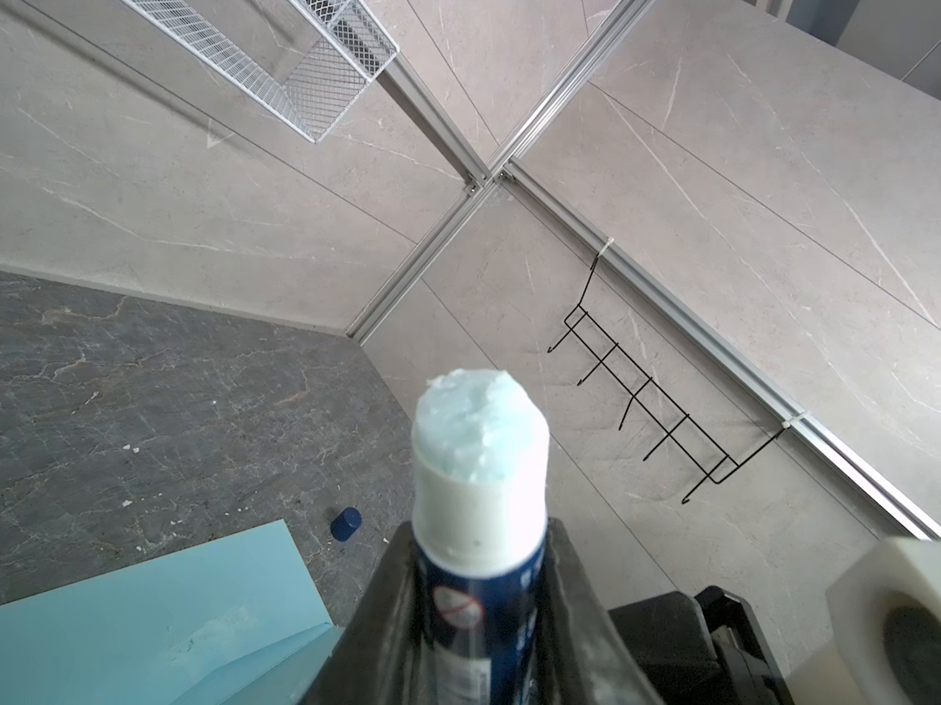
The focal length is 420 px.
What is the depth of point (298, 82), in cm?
46.8
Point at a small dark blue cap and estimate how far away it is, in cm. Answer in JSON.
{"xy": [347, 523], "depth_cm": 46.6}
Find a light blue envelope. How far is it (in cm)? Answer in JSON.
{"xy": [207, 625], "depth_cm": 31.8}
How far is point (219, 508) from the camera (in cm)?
39.4
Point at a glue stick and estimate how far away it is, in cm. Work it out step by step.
Pixel: (480, 430)
Opposite edges: (414, 537), (544, 537)
Size in pixels = 544 − 414 = 130 px
Real size ≈ 2.2 cm
Depth = focal length × real size / size in pixels = 420 × 2.2 / 130 = 7.1 cm
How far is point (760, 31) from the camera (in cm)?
71.6
